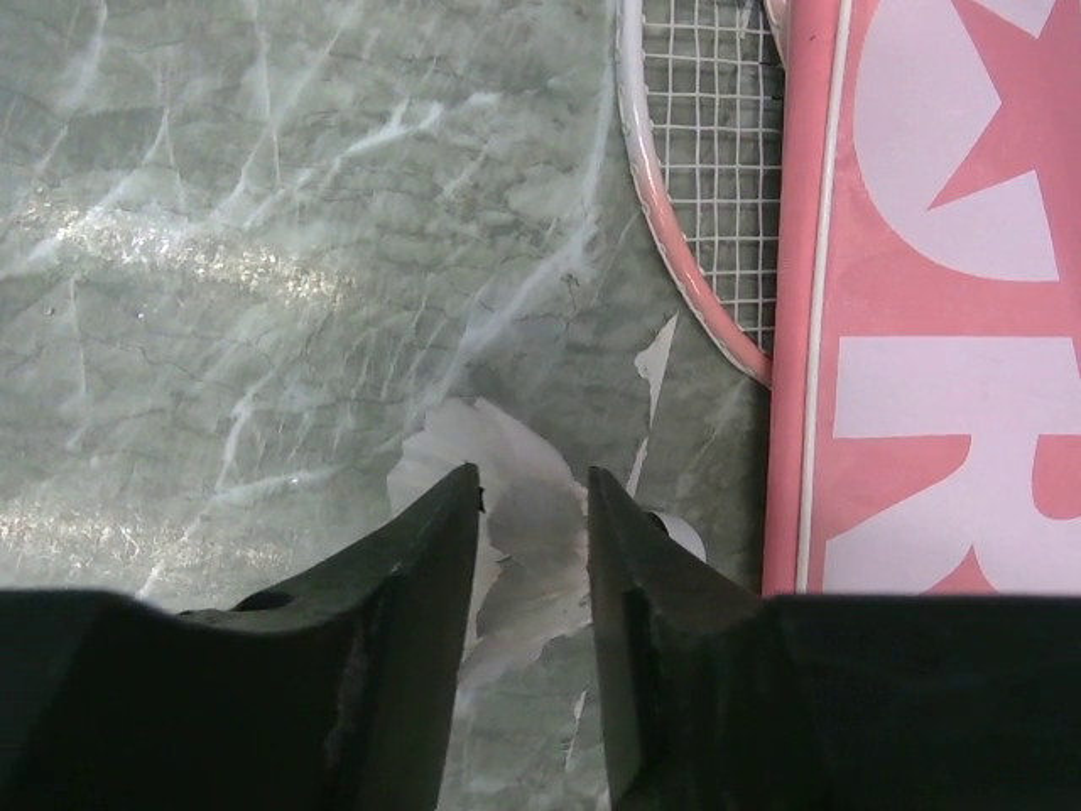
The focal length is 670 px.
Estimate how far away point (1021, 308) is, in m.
0.177
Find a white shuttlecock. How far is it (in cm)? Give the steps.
Position in the image: (531, 578)
Endpoints: (451, 401), (545, 643)
Size in pixels = √((545 - 451)² + (643 - 401)²) = 260 px
Real size ≈ 7.3 cm
Depth = focal length × real size / size in pixels = 670 × 7.3 / 260 = 18.8 cm
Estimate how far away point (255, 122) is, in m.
0.161
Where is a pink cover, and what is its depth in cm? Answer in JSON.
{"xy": [924, 451], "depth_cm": 18.1}
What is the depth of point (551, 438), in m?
0.188
